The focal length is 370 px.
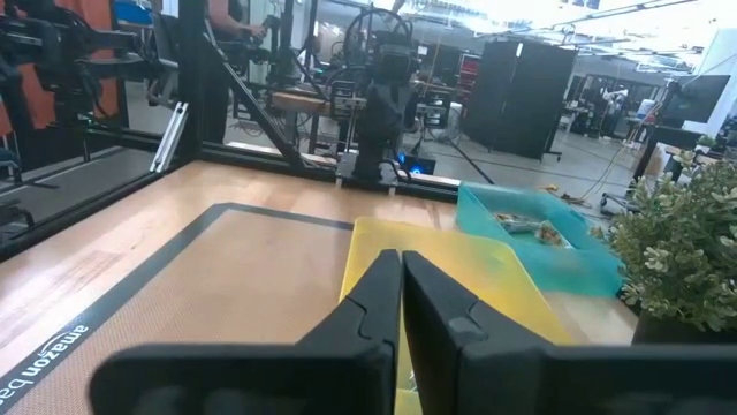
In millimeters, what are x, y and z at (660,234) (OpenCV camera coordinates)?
(269, 28, 336)

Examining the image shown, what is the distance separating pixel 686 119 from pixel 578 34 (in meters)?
1.731

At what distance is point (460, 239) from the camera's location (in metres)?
0.454

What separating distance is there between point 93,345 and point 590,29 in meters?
5.655

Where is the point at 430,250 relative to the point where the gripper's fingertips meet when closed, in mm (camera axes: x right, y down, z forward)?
(66, 39, 350)

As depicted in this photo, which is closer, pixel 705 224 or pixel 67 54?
pixel 705 224

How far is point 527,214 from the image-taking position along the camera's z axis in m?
0.725

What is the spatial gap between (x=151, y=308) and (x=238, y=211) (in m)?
0.242

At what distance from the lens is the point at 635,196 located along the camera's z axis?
0.378m

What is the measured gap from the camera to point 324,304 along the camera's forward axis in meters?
0.389

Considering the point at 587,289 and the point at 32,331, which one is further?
the point at 587,289

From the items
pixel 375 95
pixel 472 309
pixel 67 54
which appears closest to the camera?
pixel 472 309

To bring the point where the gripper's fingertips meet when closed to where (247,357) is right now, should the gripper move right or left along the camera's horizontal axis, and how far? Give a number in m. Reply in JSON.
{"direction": "left", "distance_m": 0.022}

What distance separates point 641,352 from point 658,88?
18.875 ft

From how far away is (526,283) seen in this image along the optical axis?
372 millimetres

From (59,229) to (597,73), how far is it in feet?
18.325

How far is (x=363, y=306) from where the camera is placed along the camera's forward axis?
0.069m

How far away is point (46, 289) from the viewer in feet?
1.113

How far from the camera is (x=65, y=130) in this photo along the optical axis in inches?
28.87

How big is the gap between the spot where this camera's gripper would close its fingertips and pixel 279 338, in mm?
263

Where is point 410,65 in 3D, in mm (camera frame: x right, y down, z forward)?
(67, -220, 583)

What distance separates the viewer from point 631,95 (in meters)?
4.512

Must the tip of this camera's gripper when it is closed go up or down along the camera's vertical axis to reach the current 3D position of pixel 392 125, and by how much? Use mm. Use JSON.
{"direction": "up", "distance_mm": 141}

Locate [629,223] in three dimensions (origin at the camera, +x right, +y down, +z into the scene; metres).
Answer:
(0.257, 0.018, 0.360)

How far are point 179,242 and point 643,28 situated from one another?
18.534 feet

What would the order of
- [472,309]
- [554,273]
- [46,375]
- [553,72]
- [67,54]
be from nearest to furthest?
[472,309]
[46,375]
[554,273]
[67,54]
[553,72]

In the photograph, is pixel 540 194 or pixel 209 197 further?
pixel 540 194
